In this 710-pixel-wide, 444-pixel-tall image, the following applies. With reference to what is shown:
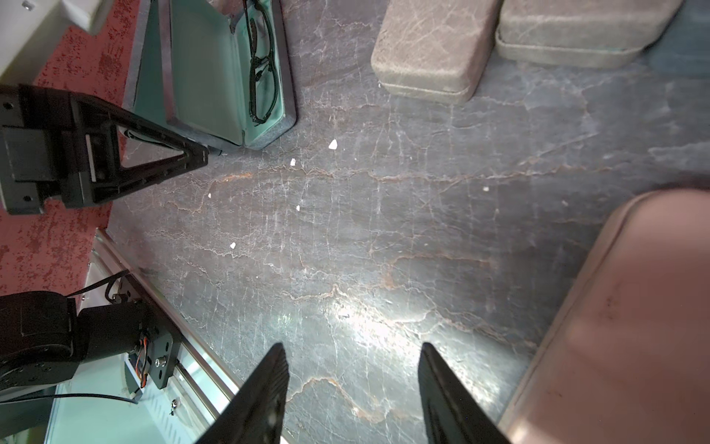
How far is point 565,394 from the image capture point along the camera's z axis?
4.10 inches

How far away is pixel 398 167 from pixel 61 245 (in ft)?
2.29

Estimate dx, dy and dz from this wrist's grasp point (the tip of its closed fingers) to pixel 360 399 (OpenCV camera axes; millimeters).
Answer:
(7, 74, 88)

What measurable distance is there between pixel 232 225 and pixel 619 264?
0.30m

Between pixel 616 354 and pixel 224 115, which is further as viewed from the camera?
pixel 224 115

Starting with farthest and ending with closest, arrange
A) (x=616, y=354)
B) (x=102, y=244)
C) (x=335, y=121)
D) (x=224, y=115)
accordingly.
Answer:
(x=102, y=244) → (x=224, y=115) → (x=335, y=121) → (x=616, y=354)

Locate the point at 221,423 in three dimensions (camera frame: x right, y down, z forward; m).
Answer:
(-0.032, 0.047, 0.061)

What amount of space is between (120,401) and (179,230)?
0.906ft

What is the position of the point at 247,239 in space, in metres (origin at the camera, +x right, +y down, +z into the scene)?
(-0.111, 0.022, 0.268)

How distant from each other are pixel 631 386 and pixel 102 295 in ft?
2.27

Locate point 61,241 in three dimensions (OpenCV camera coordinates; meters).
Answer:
(-0.580, 0.044, 0.499)

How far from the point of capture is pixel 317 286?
8.42 inches

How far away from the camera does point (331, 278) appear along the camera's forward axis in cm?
20.8

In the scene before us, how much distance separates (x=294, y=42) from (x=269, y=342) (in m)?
0.28

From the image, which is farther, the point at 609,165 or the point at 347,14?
the point at 347,14

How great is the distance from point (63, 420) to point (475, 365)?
0.81 meters

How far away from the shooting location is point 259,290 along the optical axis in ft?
0.82

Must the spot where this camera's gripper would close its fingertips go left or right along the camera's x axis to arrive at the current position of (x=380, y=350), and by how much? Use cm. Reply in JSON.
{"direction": "right", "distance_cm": 2.1}

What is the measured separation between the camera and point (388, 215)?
186 mm

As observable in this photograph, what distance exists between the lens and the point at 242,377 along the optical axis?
9.90 inches

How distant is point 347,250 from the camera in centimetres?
20.2

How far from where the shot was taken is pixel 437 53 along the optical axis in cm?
14.3

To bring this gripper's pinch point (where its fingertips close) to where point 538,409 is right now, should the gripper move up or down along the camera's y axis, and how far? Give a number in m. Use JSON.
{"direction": "down", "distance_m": 0.027}

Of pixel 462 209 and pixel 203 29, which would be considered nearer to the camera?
pixel 462 209

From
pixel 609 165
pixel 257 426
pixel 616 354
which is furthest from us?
pixel 609 165

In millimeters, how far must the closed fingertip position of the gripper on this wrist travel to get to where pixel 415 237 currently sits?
99

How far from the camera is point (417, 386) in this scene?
0.537ft
